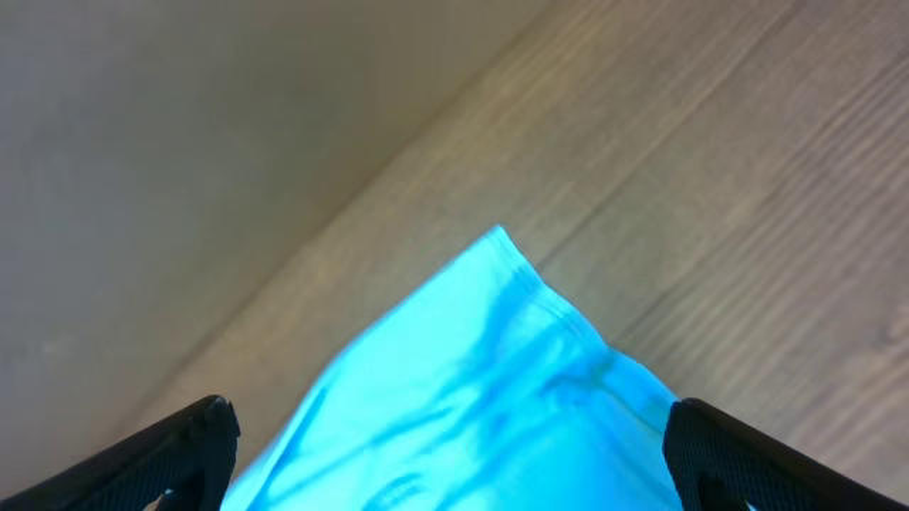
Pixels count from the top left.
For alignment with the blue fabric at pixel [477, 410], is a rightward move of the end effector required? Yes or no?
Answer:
Yes.
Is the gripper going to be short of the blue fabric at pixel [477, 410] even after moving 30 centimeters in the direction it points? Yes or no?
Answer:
No.
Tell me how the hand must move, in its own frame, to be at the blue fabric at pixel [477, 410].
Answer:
Right by 2.0 centimeters / down by 19.2 centimeters / forward by 20.7 centimeters.
